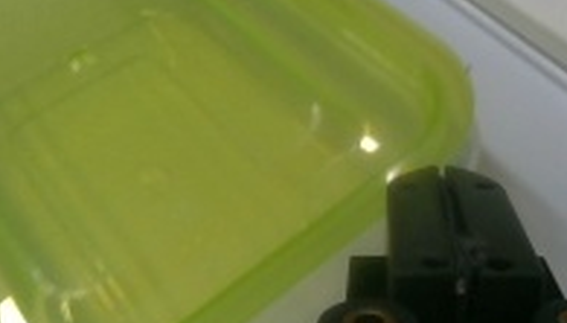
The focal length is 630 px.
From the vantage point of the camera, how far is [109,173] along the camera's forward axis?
188mm

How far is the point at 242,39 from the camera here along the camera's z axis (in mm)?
211

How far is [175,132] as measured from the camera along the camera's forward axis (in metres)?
0.192

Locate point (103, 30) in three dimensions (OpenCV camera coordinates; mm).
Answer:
(-58, -43, 223)

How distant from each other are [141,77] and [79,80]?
1.9cm

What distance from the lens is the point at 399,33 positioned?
0.592 ft

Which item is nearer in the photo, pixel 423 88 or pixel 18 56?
pixel 423 88

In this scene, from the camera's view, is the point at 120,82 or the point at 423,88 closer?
the point at 423,88

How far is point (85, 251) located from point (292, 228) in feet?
0.179

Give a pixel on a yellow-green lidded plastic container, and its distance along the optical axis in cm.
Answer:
(97,164), 19.1 cm

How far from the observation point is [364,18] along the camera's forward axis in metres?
0.189

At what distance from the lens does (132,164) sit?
0.188 metres

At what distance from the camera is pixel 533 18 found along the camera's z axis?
176mm

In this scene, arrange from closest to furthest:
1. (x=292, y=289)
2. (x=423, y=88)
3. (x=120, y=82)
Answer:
(x=292, y=289) → (x=423, y=88) → (x=120, y=82)

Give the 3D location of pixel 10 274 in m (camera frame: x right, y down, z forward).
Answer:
(-0.070, 0.030, 0.174)

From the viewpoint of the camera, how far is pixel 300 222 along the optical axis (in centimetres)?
16.6

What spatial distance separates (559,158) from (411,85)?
4.7 cm

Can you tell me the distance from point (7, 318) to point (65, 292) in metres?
0.015
